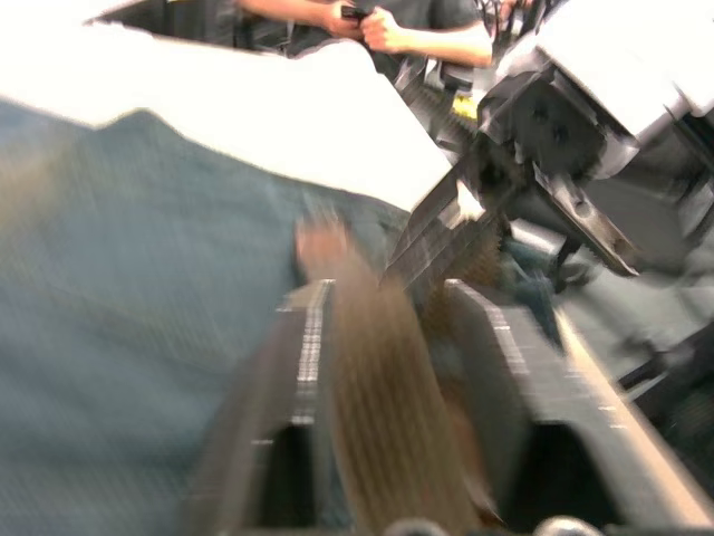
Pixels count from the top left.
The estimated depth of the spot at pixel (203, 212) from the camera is 26.7 cm.
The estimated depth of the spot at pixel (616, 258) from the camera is 15.9 cm.
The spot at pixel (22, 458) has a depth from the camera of 13.5 cm.
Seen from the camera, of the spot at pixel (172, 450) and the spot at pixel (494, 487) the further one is the spot at pixel (172, 450).
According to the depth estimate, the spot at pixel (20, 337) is 16.9 cm from the camera.
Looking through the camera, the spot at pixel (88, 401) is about 15.4 cm away.
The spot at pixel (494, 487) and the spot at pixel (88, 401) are 14.4 cm apart.
